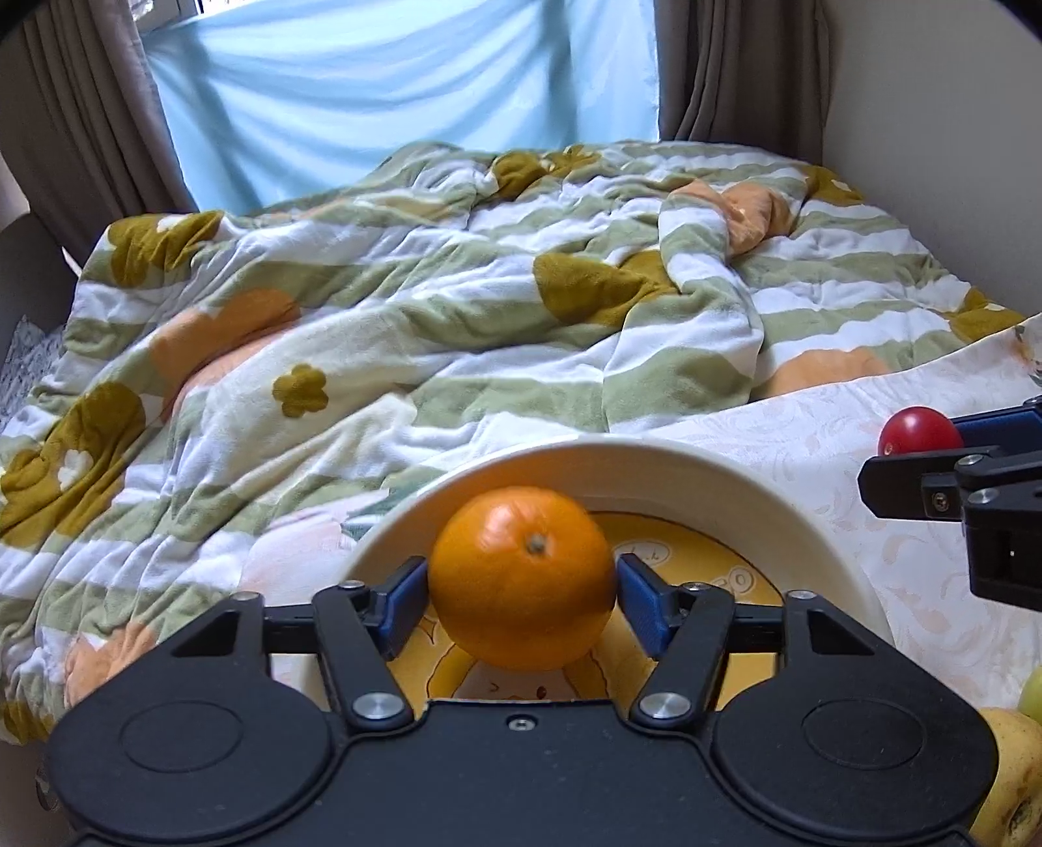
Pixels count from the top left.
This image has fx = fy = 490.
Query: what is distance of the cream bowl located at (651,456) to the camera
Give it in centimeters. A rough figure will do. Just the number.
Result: 17
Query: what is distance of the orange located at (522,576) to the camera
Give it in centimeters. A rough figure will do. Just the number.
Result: 12
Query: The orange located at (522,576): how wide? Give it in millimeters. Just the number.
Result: 52
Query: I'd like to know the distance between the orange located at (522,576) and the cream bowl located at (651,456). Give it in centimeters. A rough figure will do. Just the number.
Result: 7
